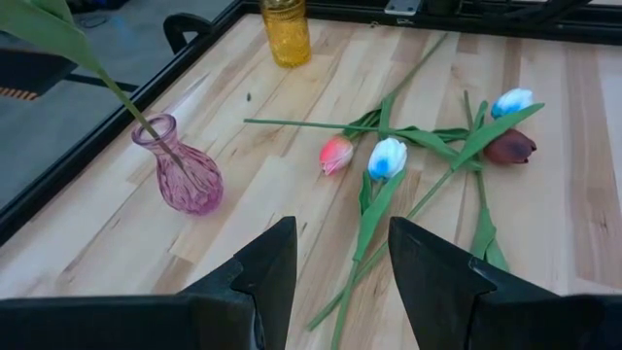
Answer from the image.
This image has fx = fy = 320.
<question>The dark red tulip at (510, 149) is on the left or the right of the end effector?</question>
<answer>right</answer>
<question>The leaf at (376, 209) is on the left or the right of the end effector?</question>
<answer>right</answer>
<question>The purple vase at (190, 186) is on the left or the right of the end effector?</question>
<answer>left</answer>
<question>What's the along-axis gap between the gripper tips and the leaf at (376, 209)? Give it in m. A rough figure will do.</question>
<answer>0.17</answer>
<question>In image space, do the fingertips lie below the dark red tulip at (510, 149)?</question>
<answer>yes</answer>
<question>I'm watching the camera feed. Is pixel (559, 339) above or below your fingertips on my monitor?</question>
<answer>below</answer>
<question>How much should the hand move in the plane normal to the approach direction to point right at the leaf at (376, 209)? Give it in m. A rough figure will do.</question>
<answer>0.05 right, 0.07 down</answer>
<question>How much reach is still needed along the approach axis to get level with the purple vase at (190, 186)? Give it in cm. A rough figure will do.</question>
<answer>18</answer>
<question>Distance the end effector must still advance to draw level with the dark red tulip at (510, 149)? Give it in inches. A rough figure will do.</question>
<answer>8</answer>
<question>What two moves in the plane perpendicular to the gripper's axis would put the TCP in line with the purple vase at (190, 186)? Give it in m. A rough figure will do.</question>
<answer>0.13 left, 0.05 down</answer>
